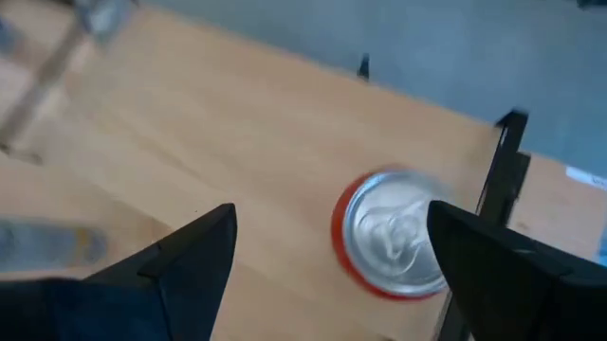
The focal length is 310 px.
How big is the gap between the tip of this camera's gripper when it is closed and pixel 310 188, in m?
0.157

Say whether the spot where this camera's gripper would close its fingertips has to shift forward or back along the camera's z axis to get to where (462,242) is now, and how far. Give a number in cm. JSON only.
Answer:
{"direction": "back", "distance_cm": 2.4}

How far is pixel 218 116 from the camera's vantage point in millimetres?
292

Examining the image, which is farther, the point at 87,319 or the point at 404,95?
the point at 404,95

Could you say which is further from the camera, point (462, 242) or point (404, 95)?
point (404, 95)

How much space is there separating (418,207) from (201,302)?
0.212 meters

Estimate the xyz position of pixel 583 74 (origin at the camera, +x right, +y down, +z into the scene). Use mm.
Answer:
(1176, -392, 1274)

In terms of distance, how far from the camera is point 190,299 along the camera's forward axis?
0.071 meters

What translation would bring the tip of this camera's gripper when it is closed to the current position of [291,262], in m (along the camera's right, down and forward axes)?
(-0.019, 0.059, 0.143)

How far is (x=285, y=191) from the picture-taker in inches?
10.53

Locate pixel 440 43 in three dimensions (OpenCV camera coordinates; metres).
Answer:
(0.623, -0.562, 1.373)

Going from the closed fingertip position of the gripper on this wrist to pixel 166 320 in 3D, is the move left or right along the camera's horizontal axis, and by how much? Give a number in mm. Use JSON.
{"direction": "left", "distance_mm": 38}

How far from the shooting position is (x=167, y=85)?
1.003 ft

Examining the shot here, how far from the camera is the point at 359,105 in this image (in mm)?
280

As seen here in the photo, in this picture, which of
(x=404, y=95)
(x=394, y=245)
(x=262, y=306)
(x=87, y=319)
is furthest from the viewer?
(x=262, y=306)

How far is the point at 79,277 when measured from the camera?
417mm

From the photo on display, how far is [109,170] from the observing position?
0.948 ft

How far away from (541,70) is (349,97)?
4.752 feet

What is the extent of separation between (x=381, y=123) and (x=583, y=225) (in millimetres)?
310

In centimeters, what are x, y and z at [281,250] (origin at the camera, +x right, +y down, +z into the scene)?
(-1.7, 6.8, 25.5)

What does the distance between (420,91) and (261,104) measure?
1.205 metres

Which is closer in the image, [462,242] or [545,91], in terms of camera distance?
[462,242]

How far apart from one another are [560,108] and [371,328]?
1.473m

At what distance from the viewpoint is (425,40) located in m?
1.385

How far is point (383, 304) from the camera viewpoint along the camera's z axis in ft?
0.777

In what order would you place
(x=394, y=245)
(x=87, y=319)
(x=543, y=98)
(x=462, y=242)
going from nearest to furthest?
(x=87, y=319) → (x=462, y=242) → (x=394, y=245) → (x=543, y=98)

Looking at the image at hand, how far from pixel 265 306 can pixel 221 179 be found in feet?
0.643
